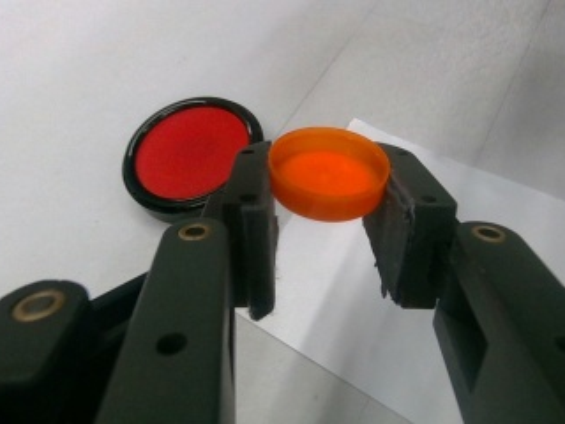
Tell me the distance from the camera to the red disc at column 191, row 152. No need to be exact.
Answer:
184 millimeters
how far is pixel column 467, row 59 from the red disc at column 191, row 152 in real life
No need to be exact.
Answer:
155 millimeters
For this image, determine the depth of pixel column 467, row 59. No need to be exact.
Answer:
205 millimeters
What's the z-distance of pixel column 112, row 30 from the camera? No need to be exact.
Answer:
266 millimeters
how far pixel column 391, row 39 from pixel column 375, row 29
No need to be exact.
Answer:
13 millimeters
